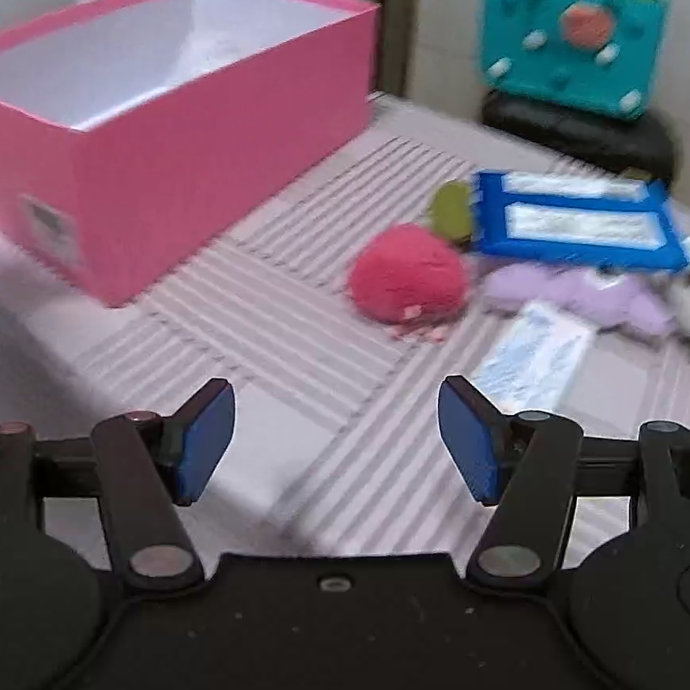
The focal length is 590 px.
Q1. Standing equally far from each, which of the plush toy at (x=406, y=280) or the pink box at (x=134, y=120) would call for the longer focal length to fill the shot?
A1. the plush toy

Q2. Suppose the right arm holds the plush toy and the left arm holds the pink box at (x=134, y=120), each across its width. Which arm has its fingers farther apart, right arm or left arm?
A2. left arm

